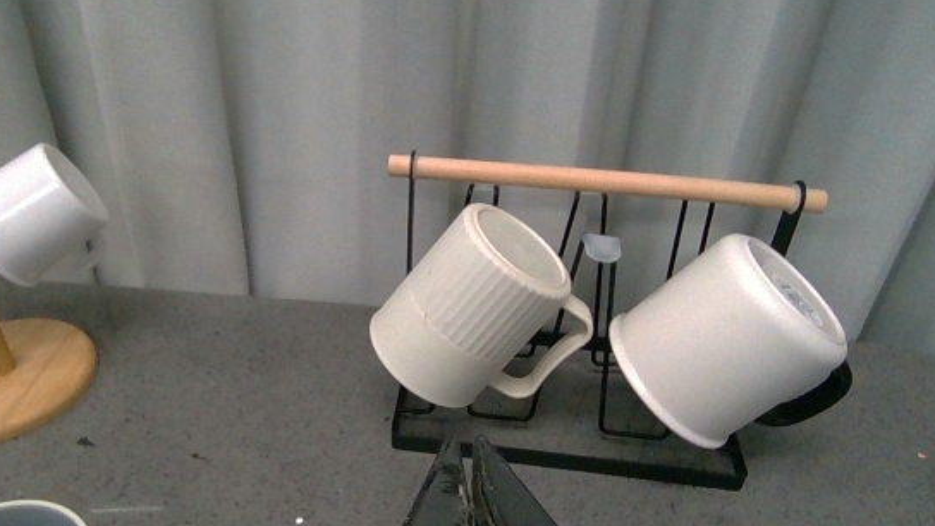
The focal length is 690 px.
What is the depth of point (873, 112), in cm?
48.5
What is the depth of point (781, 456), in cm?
45.3
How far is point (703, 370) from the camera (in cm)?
35.5
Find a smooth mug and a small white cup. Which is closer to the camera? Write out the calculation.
Smooth mug: pixel (738, 336), depth ~ 34.2 cm
Small white cup: pixel (35, 214), depth ~ 41.9 cm
Comparison: 34.2 < 41.9
Closer to the camera: smooth mug
